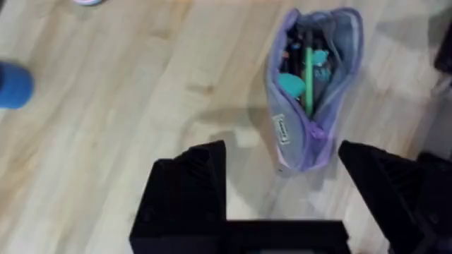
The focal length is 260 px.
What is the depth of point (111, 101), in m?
0.421
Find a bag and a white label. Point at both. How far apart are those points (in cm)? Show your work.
Bag: pixel (305, 133), depth ≈ 30.6 cm
White label: pixel (278, 118), depth ≈ 34.6 cm
Offset across the image ≈ 3.0 cm
Depth offset = 34.6 − 30.6 = 4.0 cm
Straight-line distance = √(offset across the image² + depth offset²) = √(3.0² + 4.0²) = 5.0 cm
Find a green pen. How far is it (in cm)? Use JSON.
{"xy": [308, 61], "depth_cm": 35.5}
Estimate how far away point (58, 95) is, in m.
0.431
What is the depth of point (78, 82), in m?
0.429
